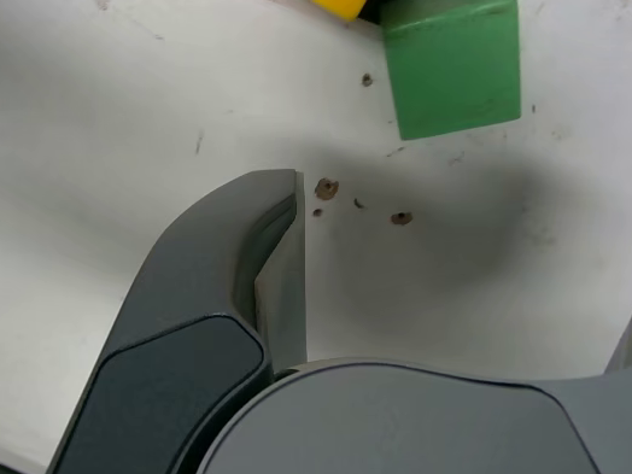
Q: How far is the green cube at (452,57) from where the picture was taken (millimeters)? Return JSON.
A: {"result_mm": 149}
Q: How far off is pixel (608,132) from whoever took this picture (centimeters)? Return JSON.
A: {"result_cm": 19.8}
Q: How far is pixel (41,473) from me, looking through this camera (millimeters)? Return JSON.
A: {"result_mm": 454}
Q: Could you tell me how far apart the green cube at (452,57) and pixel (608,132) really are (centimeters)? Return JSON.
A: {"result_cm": 9.1}
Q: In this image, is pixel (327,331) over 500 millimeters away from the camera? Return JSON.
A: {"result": false}
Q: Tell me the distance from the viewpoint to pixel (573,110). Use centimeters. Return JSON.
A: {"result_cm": 19.4}
